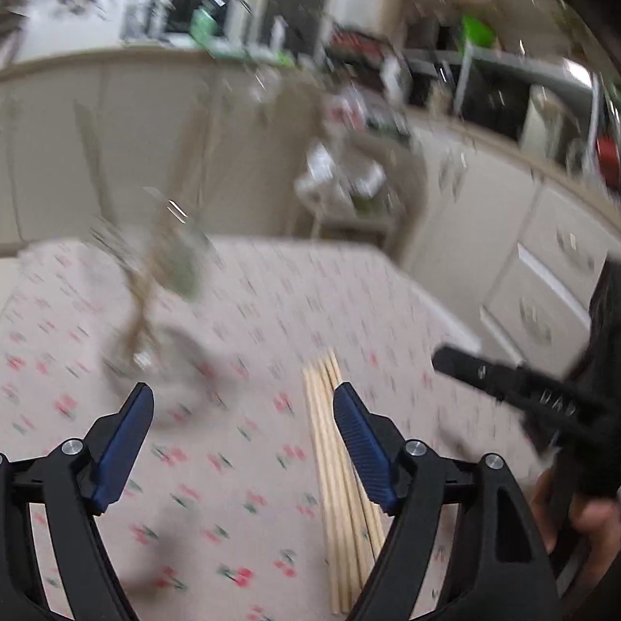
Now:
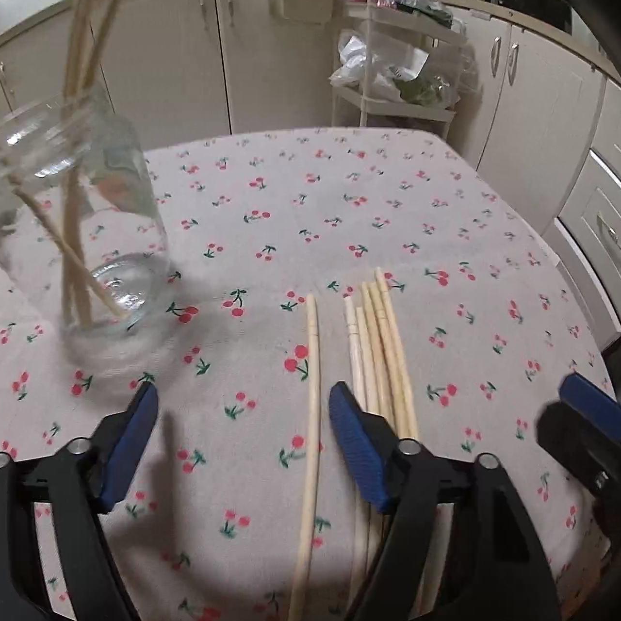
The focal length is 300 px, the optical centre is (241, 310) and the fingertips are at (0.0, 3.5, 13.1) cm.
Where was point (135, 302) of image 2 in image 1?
[153, 361]
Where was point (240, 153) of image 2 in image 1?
[231, 255]
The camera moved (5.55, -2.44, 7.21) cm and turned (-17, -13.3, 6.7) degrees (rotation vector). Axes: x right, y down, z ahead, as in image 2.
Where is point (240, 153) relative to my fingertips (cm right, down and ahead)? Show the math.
In image 1: (231, 255)
Lens distortion: large, but it has little effect on this depth
Corrected for the turn = (231, 255) rotated by (17, 13.3, -6.7) degrees = (292, 150)
Disparity in x = 292 - 240 = 52 px
Pixels from centre = 292 - 241 = 51 px
Depth = (focal length · move right - pixels from centre · move ahead) / disparity = (300 · 5.55 - 51 · 7.21) / 52 = (1665 - 367.71) / 52 = 1297.29 / 52 = 24.9 cm
Right of the camera ≈ -0.1 cm
Down from the camera ≈ -14.4 cm
From the fingertips = (right, down, depth) - fingertips = (-0.1, -14.4, 24.9) - (0.0, 3.5, 13.1) = (-0.1, -17.9, 11.8) cm
Would closing now pinch that exact spot? no
